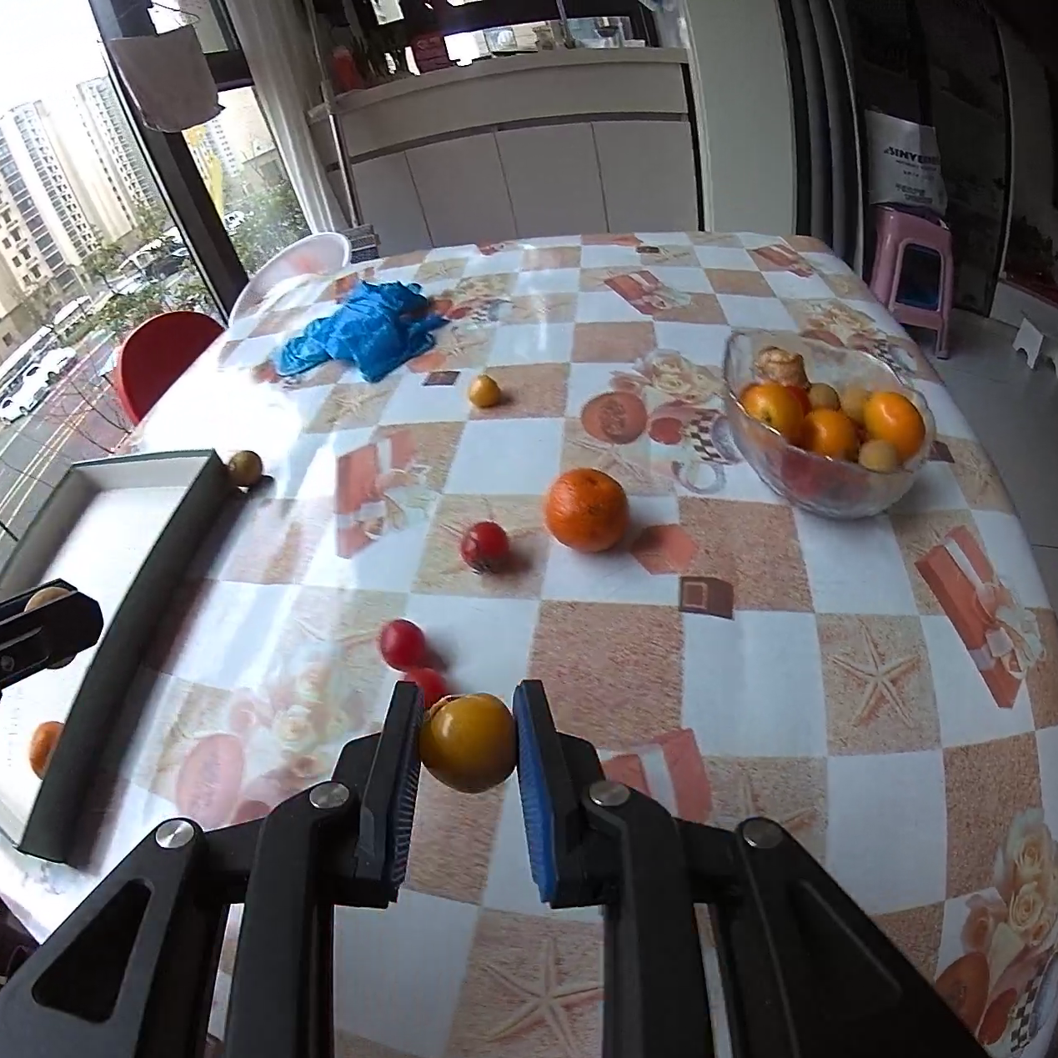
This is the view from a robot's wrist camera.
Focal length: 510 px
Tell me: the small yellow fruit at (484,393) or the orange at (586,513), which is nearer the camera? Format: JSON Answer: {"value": "orange"}
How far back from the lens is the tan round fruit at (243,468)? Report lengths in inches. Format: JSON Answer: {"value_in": 12.6}
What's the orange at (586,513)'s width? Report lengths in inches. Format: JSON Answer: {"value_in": 1.5}
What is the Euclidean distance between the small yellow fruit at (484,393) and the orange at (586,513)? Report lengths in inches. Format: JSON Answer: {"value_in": 5.5}
